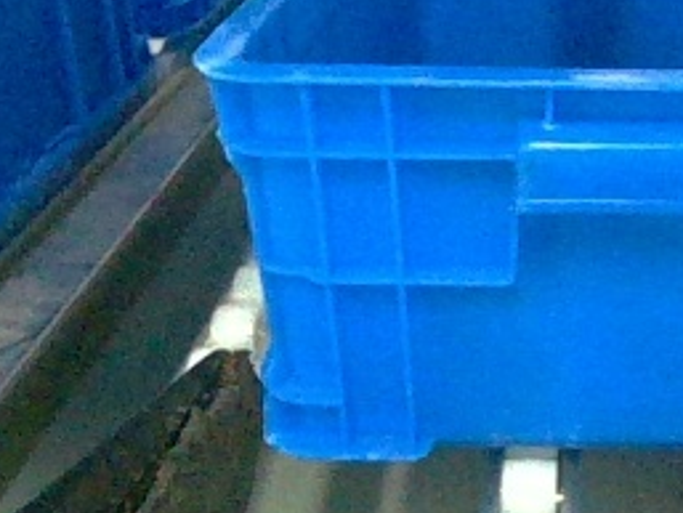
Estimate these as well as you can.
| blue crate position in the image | (673, 155) |
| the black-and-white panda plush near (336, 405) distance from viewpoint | Not in frame |
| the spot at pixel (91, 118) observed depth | 73.2 centimetres |
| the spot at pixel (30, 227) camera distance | 59.3 centimetres |
